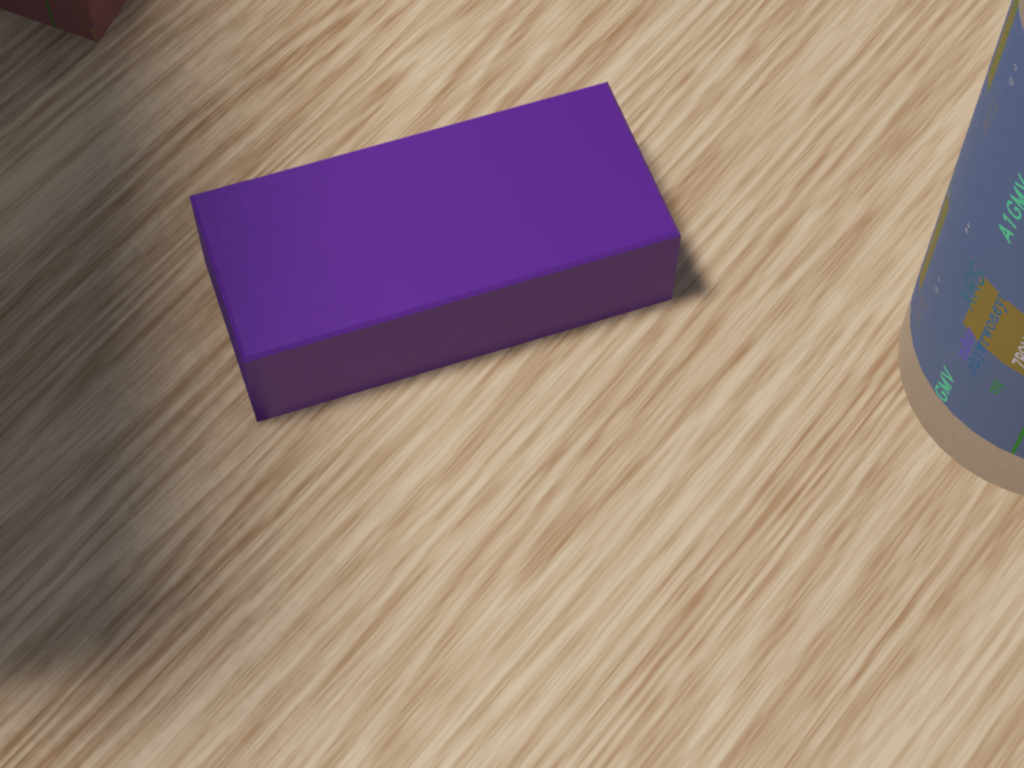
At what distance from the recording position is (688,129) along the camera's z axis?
0.472 m

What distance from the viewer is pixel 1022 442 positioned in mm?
405

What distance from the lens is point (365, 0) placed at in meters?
0.492

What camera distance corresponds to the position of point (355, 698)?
1.304ft

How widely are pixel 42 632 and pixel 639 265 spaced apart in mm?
151

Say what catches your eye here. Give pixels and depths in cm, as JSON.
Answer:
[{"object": "block", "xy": [435, 248], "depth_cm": 42.0}]

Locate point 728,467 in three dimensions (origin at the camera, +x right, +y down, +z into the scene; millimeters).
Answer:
(48, 18, 425)

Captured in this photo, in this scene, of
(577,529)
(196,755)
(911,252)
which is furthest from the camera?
(911,252)

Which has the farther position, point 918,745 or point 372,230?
point 372,230

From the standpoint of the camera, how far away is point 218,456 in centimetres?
42.6

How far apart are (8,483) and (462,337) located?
104 mm

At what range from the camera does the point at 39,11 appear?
18.99 inches

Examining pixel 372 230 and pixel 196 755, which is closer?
pixel 196 755

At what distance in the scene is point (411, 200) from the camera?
427 millimetres

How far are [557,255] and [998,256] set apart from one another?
97 millimetres

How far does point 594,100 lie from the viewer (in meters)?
0.441

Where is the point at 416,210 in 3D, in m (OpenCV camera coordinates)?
(-0.021, -0.038, 0.426)

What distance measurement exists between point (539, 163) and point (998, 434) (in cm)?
11.6
